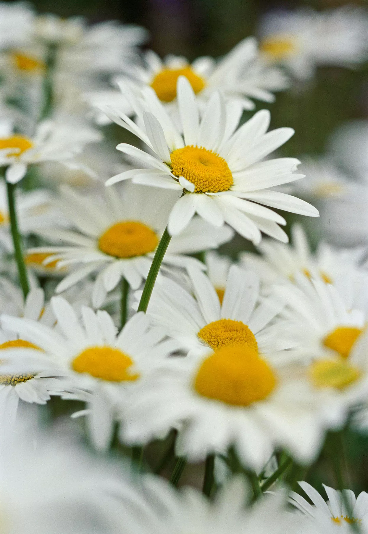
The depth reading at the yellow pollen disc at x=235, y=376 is 20.0 cm.
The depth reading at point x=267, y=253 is 33.1 cm.
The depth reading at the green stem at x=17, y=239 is 29.0 cm.
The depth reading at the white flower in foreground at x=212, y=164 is 26.0 cm.
